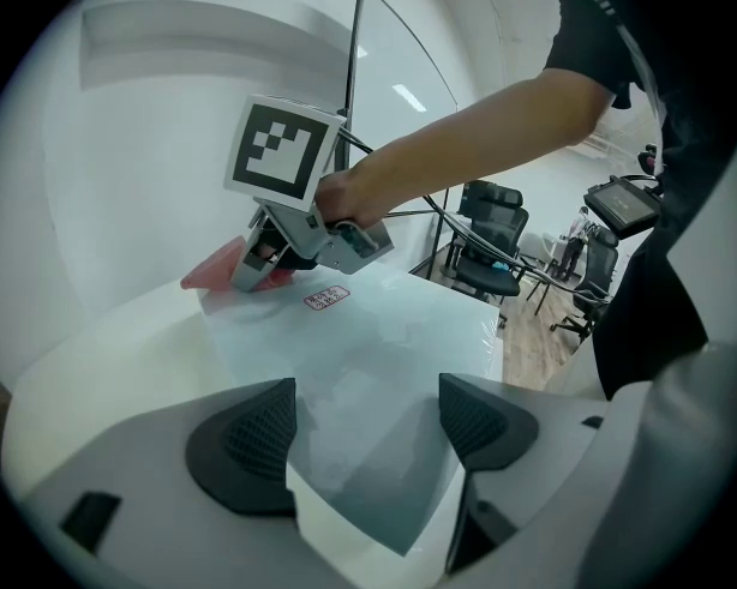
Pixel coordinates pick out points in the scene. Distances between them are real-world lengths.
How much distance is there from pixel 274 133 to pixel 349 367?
15.6cm

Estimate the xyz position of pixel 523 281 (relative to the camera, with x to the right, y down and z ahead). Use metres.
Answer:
(2.329, -0.194, 2.236)

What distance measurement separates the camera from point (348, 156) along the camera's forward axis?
17.16 inches

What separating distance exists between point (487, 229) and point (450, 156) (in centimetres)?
168.1

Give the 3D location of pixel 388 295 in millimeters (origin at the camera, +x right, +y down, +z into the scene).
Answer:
(18, 1, 159)

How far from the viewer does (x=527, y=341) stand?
1.315 meters

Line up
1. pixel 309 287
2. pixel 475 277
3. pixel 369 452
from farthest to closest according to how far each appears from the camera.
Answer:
pixel 475 277 > pixel 309 287 > pixel 369 452

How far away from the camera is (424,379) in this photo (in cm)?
10.6

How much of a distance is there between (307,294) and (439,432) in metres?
0.140

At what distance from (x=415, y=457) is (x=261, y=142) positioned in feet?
0.657

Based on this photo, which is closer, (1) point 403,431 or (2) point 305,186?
(1) point 403,431

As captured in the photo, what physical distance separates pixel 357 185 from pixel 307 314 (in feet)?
0.368

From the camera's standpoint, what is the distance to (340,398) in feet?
0.313

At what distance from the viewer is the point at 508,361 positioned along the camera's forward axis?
1141 mm

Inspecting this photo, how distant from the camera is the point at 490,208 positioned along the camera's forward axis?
1.359 metres

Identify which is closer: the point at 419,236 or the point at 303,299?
the point at 303,299

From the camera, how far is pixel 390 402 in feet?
0.314

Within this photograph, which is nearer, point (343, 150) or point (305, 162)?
point (305, 162)

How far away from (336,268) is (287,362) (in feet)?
0.355

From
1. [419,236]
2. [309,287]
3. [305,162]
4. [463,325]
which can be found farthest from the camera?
[419,236]

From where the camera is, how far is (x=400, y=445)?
76 millimetres

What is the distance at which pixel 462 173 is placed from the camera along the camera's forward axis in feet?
0.392

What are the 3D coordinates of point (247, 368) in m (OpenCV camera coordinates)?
(-0.078, 0.049, 0.100)
